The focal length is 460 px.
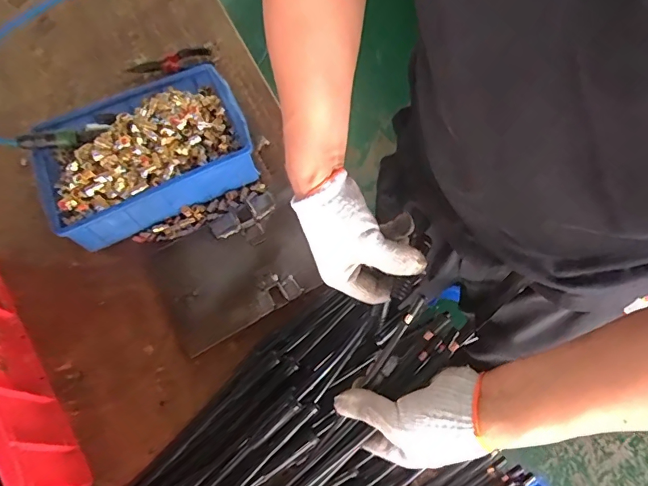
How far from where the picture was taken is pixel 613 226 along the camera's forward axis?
0.292 meters

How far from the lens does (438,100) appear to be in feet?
1.132

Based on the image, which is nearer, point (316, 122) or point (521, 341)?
point (316, 122)

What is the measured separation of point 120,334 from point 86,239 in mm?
143

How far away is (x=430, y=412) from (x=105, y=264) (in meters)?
0.547

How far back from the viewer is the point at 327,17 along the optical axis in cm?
40.5

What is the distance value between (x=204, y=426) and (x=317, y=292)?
218mm

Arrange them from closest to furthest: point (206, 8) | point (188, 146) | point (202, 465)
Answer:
point (202, 465) < point (188, 146) < point (206, 8)

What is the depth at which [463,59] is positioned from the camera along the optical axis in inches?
11.71

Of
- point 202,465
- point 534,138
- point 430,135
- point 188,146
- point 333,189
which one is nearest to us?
point 534,138

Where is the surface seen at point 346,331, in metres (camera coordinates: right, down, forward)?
(0.030, 0.116, 0.596)

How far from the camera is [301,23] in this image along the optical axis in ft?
1.291

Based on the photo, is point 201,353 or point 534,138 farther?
point 201,353

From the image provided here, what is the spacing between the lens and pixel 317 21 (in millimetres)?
401

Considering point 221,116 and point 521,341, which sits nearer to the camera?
point 521,341

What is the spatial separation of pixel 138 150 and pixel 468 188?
481 mm

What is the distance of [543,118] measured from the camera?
278 millimetres

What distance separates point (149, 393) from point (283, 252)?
10.09 inches

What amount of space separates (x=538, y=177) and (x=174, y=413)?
527 millimetres

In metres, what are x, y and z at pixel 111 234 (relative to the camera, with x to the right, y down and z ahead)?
(-0.306, -0.013, 0.689)

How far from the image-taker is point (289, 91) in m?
0.408

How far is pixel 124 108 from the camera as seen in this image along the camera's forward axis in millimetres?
749

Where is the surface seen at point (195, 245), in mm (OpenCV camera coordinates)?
(-187, 4, 690)
